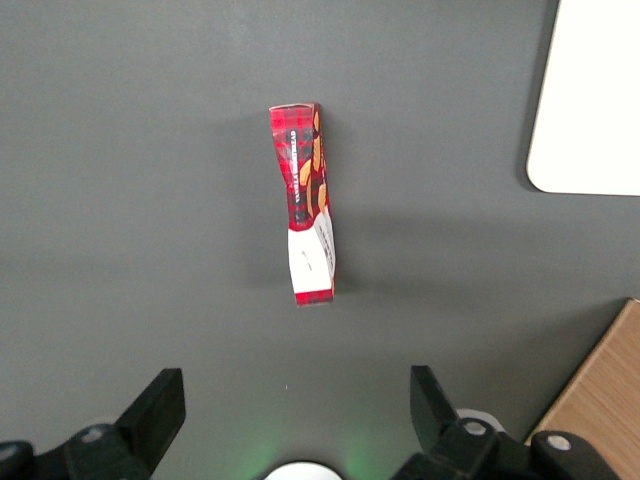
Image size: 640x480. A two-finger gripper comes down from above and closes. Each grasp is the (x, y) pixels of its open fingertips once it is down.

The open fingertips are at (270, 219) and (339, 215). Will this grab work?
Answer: Yes

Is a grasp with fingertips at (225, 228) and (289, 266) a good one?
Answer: No

